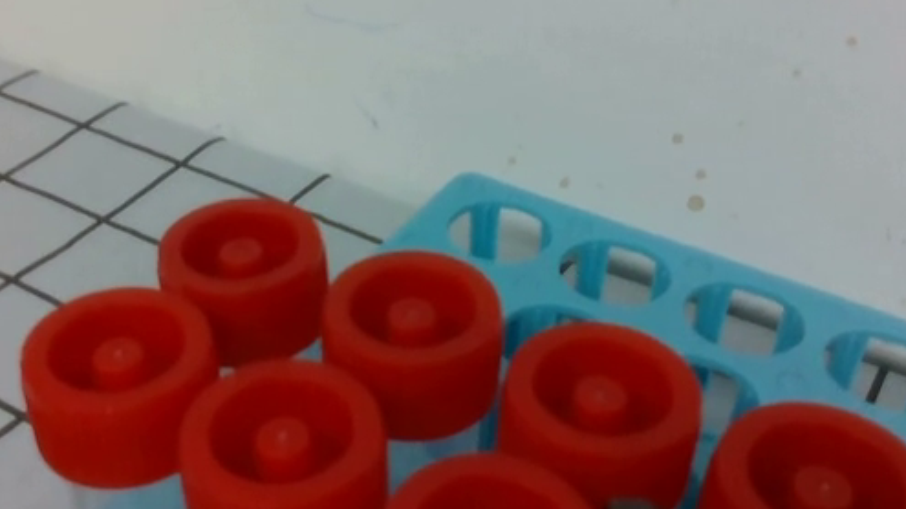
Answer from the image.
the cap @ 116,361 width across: 2.5 centimetres
